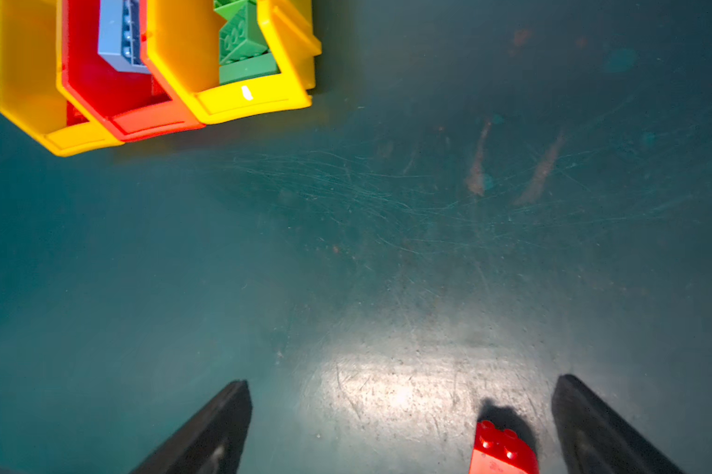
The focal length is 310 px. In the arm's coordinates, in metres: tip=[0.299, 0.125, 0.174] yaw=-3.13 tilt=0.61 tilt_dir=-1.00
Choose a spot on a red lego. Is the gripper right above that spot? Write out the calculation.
Red lego: at (504, 461)
Where the gripper would land: (457, 297)
Error right in the image ≈ 0.034 m
Error up in the image ≈ -0.094 m
Image right, in the arm's axes = (cos(yaw), sin(yaw)) = (cos(-3.13), sin(-3.13)) = (-1.000, -0.012)
Image up, in the arm's axes = (-sin(yaw), cos(yaw)) = (0.012, -1.000)
Move = error right × image right + error up × image up = 0.034 × (-1.000, -0.012) + (-0.094) × (0.012, -1.000) = (-0.035, 0.094) m
Target = tip + move = (0.299, 0.125) + (-0.035, 0.094) = (0.264, 0.219) m
Distance to move = √((-0.035)² + 0.094²) = 0.100 m
Lined up (within 0.02 m)? 0.100 ≥ 0.02, so no
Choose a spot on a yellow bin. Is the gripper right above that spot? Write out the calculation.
Yellow bin: at (179, 41)
Where the gripper would land: (457, 297)
Error right in the image ≈ -0.217 m
Error up in the image ≈ 0.200 m
Image right, in the arm's axes = (cos(yaw), sin(yaw)) = (cos(-3.13), sin(-3.13)) = (-1.000, -0.012)
Image up, in the arm's axes = (-sin(yaw), cos(yaw)) = (0.012, -1.000)
Move = error right × image right + error up × image up = -0.217 × (-1.000, -0.012) + 0.200 × (0.012, -1.000) = (0.219, -0.197) m
Target = tip + move = (0.299, 0.125) + (0.219, -0.197) = (0.518, -0.072) m
Distance to move = √(0.219² + (-0.197)²) = 0.295 m
Lined up (within 0.02 m)? 0.295 ≥ 0.02, so no
